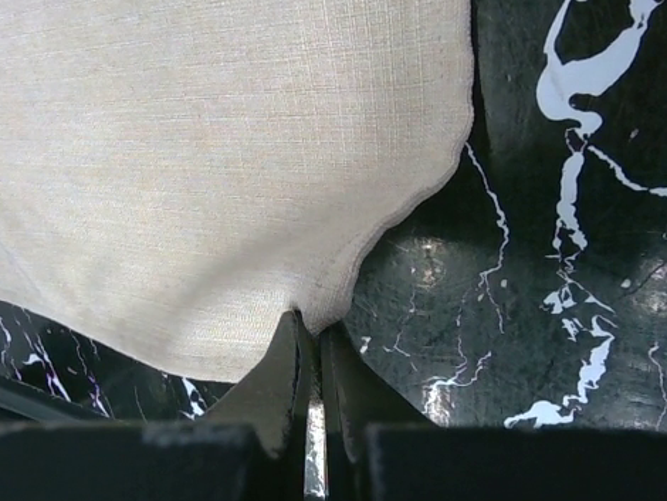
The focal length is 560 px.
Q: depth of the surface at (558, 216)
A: 14.8 centimetres
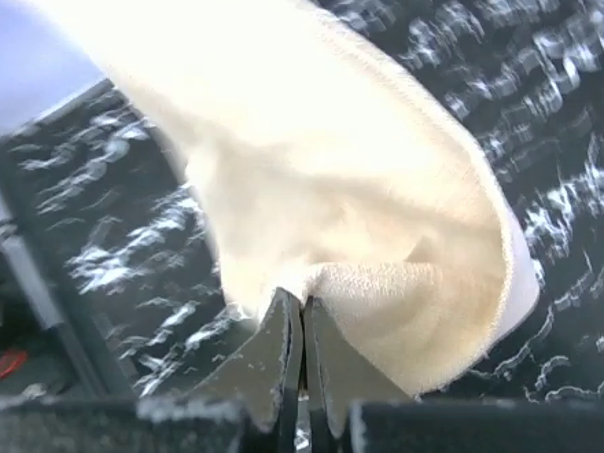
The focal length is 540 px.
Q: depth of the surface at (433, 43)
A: 66.7 centimetres
